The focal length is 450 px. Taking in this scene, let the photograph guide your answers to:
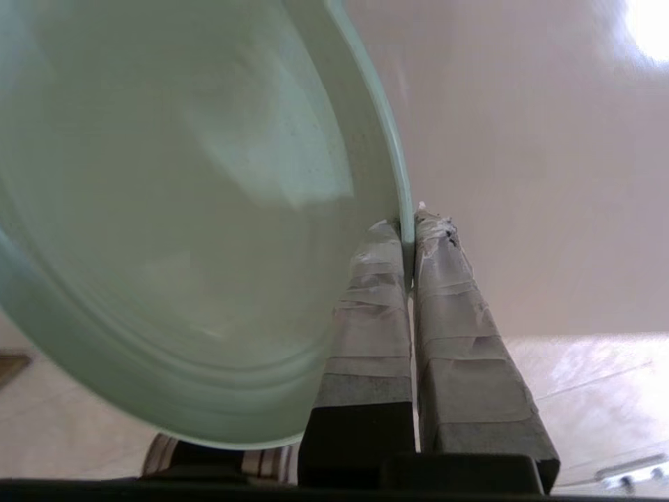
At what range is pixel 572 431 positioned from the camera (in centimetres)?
137.4

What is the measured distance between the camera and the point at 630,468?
1.396 metres

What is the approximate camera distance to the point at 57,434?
5.636ft

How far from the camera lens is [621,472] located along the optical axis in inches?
55.24

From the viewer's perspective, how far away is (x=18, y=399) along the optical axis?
1688mm

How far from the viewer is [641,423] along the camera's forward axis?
1.322 metres

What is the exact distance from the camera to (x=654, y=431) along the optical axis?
4.359ft

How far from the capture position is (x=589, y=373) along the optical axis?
4.132ft

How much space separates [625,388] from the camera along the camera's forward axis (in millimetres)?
1265
